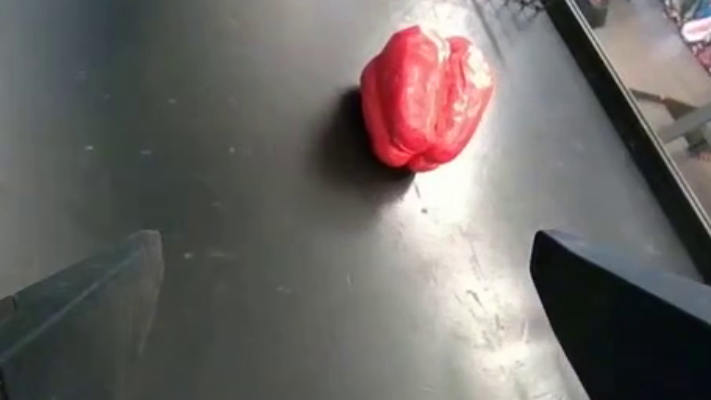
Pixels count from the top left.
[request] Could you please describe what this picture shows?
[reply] A red object that looks like a bell pepper sits on a shiny dark grey surface, with two dark gripper fingers reaching in from the lower corners.
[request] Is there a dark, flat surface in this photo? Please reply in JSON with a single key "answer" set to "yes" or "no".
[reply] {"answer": "yes"}
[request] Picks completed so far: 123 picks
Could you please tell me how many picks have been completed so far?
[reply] So far, 123 picks have been completed.
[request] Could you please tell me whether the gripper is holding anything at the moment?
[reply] No, it's empty.
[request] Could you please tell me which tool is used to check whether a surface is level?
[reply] A spirit level.
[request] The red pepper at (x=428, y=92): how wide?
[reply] Around 7.1 cm across.
